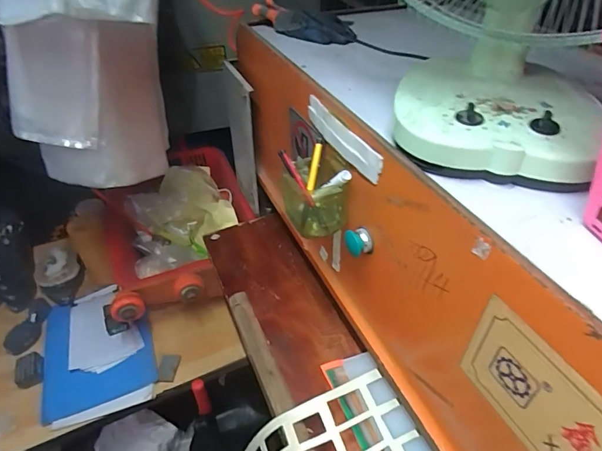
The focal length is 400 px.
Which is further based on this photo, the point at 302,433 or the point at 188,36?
the point at 188,36

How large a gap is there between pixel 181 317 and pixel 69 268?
33.7cm

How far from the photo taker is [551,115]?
0.40 meters

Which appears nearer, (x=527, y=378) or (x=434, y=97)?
(x=527, y=378)

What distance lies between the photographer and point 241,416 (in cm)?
125.1

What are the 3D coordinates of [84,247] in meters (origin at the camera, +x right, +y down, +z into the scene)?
(-0.519, 0.053, 0.986)

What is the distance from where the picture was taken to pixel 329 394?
599 mm

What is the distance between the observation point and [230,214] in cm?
111.9

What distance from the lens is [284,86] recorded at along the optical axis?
874 mm

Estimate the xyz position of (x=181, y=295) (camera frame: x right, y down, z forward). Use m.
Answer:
(-0.257, 0.152, 0.879)

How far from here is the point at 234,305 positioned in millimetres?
760

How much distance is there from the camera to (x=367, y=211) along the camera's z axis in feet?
1.80

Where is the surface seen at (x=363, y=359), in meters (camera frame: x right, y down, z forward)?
(0.100, 0.215, 0.642)

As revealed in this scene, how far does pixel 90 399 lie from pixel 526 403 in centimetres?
83.1

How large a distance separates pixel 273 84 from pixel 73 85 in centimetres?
41.8

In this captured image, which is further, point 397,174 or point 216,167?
point 216,167

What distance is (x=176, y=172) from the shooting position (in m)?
1.25

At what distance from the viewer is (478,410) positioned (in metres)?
0.57

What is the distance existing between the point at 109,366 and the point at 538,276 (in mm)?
903

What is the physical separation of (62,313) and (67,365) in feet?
0.51

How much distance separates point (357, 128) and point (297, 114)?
0.623ft

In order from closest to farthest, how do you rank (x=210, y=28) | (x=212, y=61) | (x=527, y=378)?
(x=527, y=378) < (x=210, y=28) < (x=212, y=61)

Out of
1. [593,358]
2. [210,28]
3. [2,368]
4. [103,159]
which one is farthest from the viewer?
[210,28]
